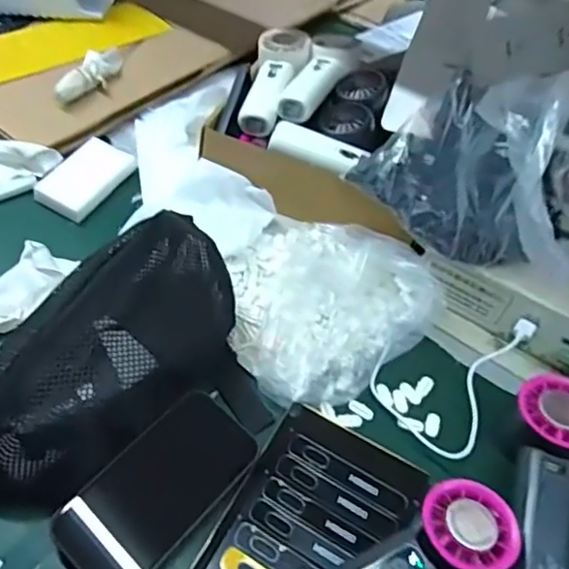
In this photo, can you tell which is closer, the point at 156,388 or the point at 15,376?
the point at 15,376

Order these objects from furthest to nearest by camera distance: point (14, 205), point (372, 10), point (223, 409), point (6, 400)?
point (372, 10) → point (14, 205) → point (223, 409) → point (6, 400)

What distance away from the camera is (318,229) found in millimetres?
572

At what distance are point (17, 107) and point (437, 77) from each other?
484 millimetres

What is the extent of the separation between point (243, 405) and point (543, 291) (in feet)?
0.85

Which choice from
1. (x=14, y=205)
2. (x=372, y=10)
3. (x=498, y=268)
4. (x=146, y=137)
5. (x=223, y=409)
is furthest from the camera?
(x=372, y=10)

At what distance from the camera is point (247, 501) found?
1.416 ft

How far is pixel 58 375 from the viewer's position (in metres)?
0.39

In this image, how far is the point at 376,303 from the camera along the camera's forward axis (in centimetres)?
53.1

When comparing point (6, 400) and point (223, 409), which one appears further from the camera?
point (223, 409)

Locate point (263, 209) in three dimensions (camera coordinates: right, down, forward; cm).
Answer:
(-2.6, -7.6, 61.5)

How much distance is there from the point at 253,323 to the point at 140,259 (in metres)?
0.12

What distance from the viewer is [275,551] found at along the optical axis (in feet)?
1.36

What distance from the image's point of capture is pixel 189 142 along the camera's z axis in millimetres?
678

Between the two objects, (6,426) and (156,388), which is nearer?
(6,426)

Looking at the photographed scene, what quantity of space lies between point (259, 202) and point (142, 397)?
252 mm

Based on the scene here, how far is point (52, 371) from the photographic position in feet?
1.26

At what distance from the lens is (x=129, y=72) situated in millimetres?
732

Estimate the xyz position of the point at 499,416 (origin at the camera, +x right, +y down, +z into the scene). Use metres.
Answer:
(0.163, 0.104, 0.501)

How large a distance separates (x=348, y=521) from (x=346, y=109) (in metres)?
0.40

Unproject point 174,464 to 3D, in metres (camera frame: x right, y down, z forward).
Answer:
(-0.087, 0.140, 0.456)

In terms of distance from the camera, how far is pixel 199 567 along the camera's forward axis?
1.312 ft

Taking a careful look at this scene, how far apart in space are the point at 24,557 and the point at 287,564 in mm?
178
